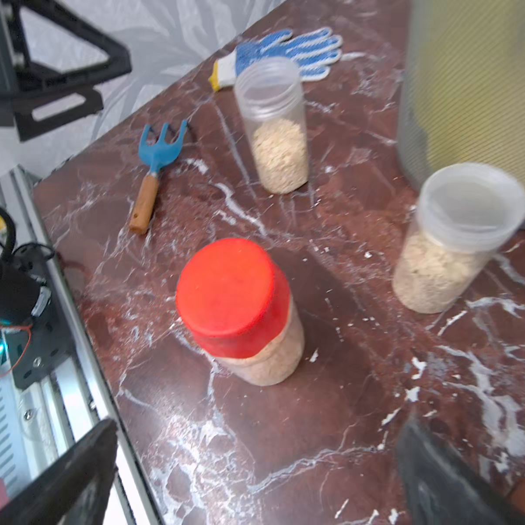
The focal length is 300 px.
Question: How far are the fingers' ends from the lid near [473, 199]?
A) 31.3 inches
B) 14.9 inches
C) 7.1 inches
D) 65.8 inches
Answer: C) 7.1 inches

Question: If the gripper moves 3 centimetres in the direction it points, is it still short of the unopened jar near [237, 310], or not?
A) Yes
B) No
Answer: A) Yes

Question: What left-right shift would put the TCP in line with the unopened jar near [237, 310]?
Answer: Left 0.5 inches.

